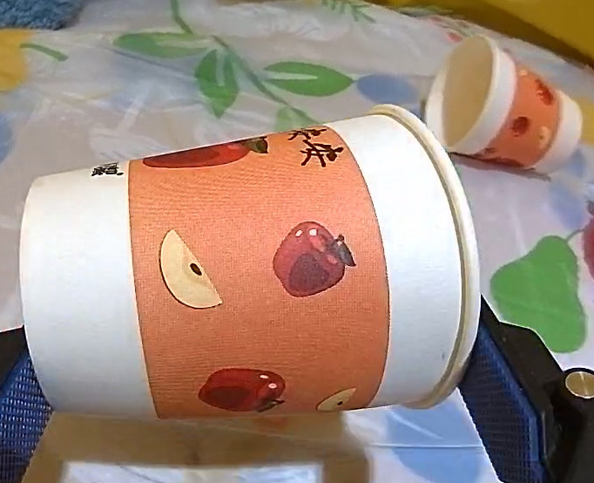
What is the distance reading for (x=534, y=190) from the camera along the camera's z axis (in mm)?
306

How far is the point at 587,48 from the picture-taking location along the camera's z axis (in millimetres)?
394

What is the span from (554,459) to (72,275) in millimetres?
84

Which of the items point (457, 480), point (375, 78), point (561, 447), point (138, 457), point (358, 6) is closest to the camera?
point (561, 447)

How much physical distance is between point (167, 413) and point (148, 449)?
2.69 inches

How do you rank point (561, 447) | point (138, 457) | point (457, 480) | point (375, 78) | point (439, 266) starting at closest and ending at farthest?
point (561, 447)
point (439, 266)
point (138, 457)
point (457, 480)
point (375, 78)

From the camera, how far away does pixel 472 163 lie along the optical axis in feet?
1.006

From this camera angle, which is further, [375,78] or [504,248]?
[375,78]

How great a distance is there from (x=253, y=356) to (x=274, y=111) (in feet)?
0.699

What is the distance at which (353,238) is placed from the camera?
0.092m

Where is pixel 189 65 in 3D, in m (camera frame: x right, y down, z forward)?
(-0.060, -0.098, 0.282)

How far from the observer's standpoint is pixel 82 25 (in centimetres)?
28.9

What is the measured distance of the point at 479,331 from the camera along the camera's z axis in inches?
3.90

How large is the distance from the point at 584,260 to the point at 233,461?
223 millimetres

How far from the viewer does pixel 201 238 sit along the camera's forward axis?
9.0 centimetres

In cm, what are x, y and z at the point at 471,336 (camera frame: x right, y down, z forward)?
(3.3, 1.9, 9.6)

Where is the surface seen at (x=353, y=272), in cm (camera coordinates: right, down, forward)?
(1.0, 0.5, 9.1)

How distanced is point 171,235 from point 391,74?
0.288 m

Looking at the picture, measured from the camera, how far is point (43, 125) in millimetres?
229

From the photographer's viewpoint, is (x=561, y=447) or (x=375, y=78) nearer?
(x=561, y=447)

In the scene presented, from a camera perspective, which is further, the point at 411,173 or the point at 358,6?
the point at 358,6

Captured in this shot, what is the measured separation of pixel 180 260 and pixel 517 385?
6.1 centimetres

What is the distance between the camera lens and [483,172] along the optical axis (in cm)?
30.4
